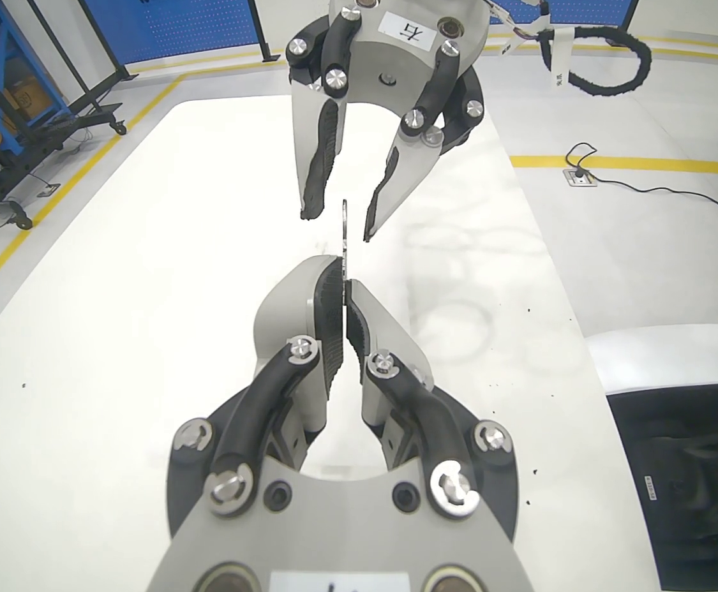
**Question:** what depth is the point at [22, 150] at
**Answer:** 1731 millimetres.

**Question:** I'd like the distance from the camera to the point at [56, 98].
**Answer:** 2115 millimetres.

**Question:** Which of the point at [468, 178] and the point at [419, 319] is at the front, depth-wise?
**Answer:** The point at [419, 319].

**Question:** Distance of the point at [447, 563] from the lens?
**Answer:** 54 millimetres.

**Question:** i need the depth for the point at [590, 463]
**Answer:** 212 millimetres.

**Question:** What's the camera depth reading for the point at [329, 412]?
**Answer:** 234 millimetres.

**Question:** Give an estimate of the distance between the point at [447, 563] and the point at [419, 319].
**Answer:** 230 millimetres.

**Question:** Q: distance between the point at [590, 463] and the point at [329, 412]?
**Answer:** 189 millimetres.

